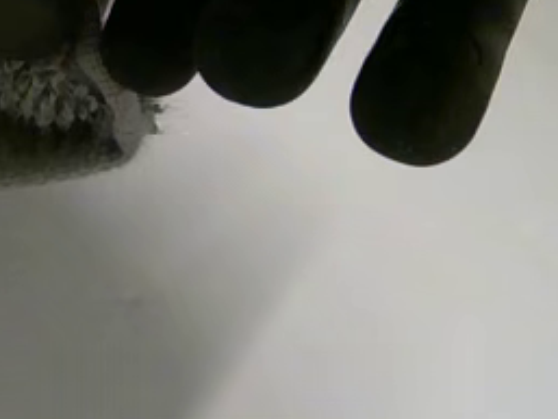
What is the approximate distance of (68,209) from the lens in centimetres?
20.1

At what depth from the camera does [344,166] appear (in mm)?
294

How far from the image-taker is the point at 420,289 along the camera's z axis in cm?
28.0

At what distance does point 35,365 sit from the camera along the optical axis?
17.1 centimetres

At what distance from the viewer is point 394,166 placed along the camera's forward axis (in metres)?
0.32

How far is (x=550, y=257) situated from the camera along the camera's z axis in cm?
35.1

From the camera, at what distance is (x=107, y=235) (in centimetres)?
20.5

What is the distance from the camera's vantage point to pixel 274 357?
0.721 ft

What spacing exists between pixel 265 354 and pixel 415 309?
0.228ft

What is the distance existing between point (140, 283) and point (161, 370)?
0.02m

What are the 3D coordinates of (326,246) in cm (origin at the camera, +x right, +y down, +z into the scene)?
(1.3, 1.1, 26.1)

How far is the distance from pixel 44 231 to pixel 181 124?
7.1 centimetres

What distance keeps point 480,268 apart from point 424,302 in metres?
0.04

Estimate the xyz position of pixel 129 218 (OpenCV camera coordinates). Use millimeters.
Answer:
(-38, 2, 213)

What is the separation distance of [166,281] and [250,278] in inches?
1.15

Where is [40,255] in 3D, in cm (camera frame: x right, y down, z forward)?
(-5.4, 1.0, 18.7)

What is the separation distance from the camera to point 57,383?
172mm
